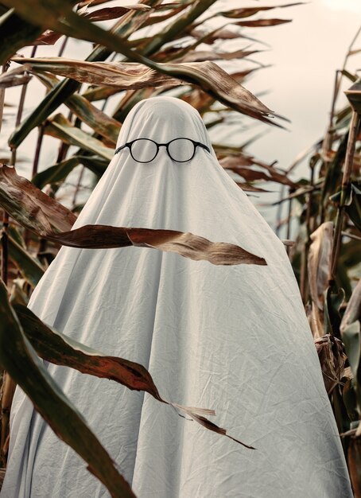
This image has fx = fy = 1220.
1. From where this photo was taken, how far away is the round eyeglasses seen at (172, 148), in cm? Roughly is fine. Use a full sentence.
The camera is separated from the round eyeglasses seen at (172, 148) by 190 cm.
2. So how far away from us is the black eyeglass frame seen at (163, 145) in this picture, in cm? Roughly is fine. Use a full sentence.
The camera sees the black eyeglass frame seen at (163, 145) at a depth of 189 cm.
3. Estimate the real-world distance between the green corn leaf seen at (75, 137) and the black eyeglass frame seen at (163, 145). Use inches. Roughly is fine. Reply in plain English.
Straight-line distance, the green corn leaf seen at (75, 137) to the black eyeglass frame seen at (163, 145): 12 in.
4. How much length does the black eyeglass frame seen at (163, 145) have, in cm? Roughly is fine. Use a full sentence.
From one end to the other, the black eyeglass frame seen at (163, 145) is roughly 15 cm.
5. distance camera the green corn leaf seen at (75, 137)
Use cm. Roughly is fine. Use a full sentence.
The green corn leaf seen at (75, 137) has a depth from the camera of 214 cm.
